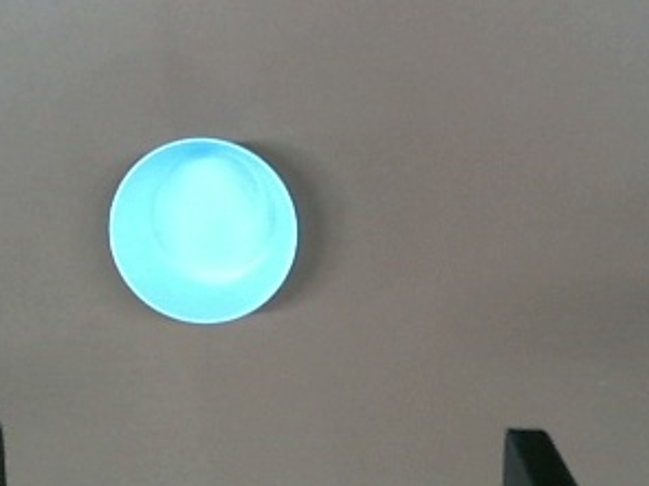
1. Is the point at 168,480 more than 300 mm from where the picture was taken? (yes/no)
yes
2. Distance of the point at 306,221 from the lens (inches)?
22.8
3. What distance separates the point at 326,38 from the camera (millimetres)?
548
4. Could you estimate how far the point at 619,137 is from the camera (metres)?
0.556
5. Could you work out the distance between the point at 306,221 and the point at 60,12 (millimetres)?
216
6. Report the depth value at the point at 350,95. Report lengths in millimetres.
557
